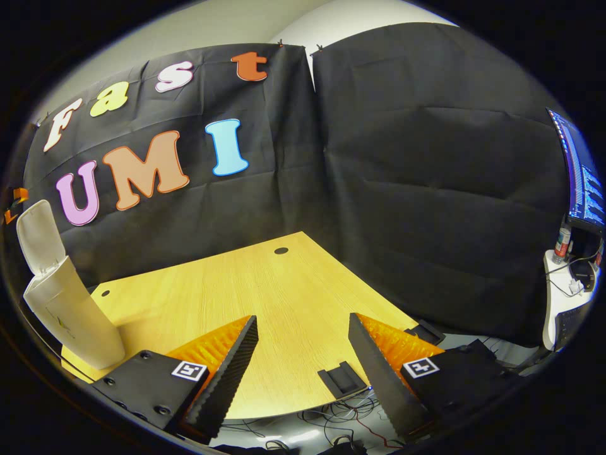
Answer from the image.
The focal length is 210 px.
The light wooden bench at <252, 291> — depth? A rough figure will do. 56 centimeters.
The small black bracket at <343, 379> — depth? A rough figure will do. 25 centimeters.
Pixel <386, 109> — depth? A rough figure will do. 64 centimeters.
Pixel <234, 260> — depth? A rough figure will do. 77 centimeters.
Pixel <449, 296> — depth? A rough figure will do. 68 centimeters.
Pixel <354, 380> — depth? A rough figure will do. 24 centimeters.
